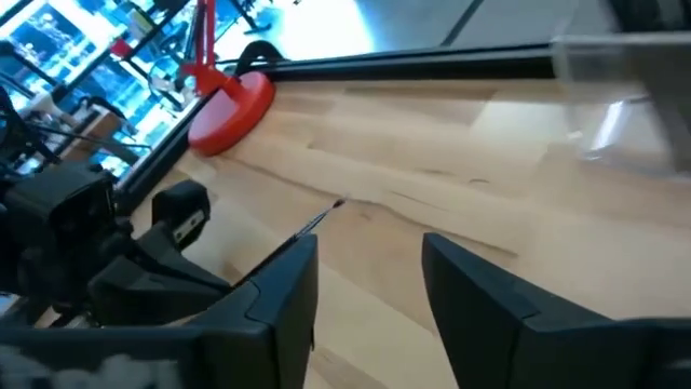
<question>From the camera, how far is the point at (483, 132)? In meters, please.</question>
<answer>0.242 m.</answer>
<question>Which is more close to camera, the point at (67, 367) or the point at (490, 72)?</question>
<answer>The point at (67, 367), I think.</answer>
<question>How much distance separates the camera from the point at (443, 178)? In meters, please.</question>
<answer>Estimated at 0.238 m.</answer>
